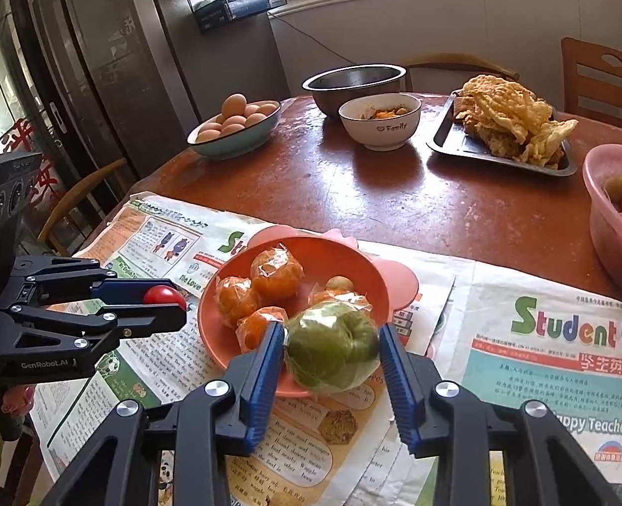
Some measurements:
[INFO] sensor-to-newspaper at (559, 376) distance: 142 mm
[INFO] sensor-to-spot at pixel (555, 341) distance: 157 mm
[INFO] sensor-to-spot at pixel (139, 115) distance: 888 mm
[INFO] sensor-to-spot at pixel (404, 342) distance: 201 mm
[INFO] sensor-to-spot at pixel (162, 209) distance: 432 mm
